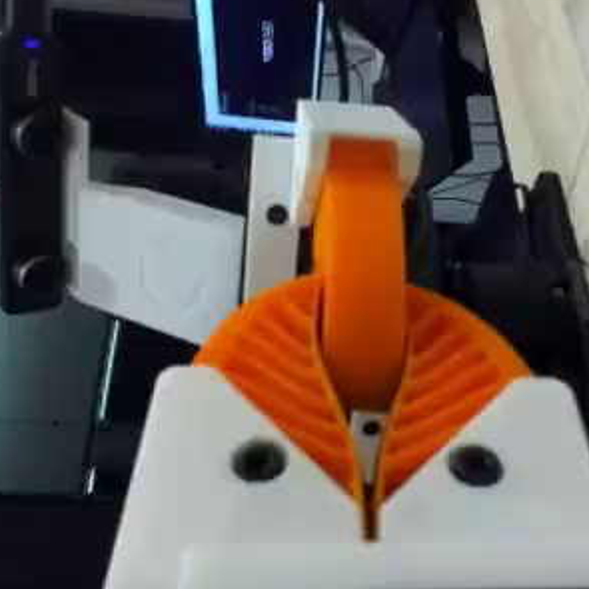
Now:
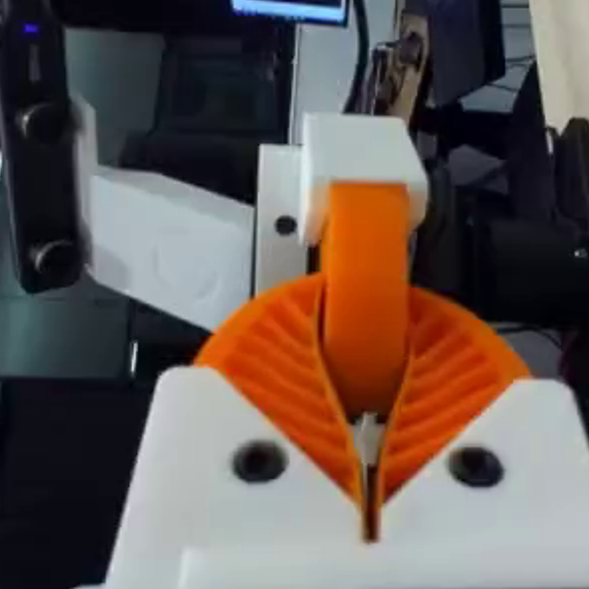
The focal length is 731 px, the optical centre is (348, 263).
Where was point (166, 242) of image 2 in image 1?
[153, 255]
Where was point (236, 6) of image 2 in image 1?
[210, 122]
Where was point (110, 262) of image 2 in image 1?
[95, 277]
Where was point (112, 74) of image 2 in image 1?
hidden
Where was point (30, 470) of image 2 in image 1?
out of view
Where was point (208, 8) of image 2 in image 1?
[182, 128]
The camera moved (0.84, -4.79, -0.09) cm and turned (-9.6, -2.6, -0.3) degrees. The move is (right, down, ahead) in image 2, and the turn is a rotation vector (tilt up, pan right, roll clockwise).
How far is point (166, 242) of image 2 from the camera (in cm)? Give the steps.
Same point in image 1: (153, 255)
Lens distortion: small
Corrected for the turn = (153, 255) rotated by (9.6, 2.6, 0.3) degrees = (186, 131)
Shift in y = 131 − 242 = -111 px
Pixels from centre = 131 − 263 = -132 px
Depth = (focal length × move down − pixels from centre × move ahead) ÷ shift = (731 × (-4.79) − (-132) × (-0.09)) ÷ (-111) = (-3501.49 − 11.88) ÷ (-111) = -3513.37 ÷ (-111) = 31.7 cm
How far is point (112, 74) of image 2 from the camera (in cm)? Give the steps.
Same point in image 1: hidden, so can't triangulate
Depth by eye ≈ 372.0 cm
